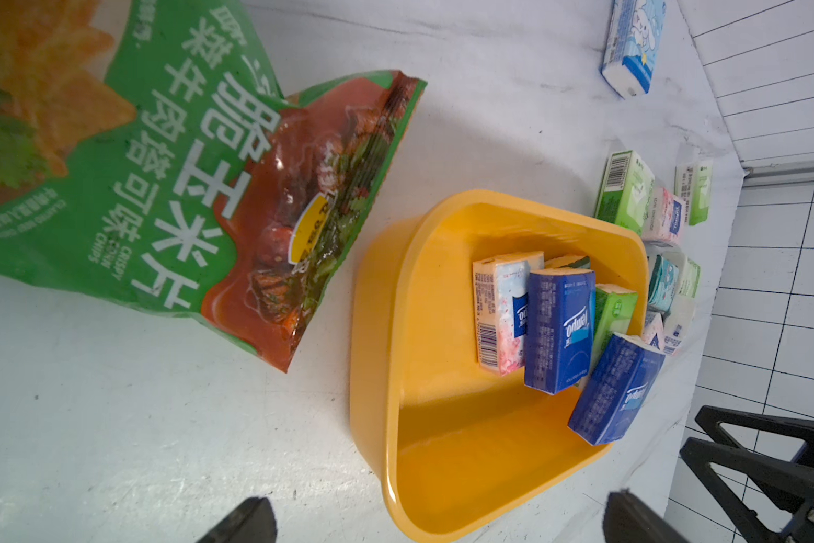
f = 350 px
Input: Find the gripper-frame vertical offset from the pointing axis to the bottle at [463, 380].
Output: I don't see the bottle anywhere in the frame.
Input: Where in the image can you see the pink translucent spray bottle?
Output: This photo doesn't show any pink translucent spray bottle.
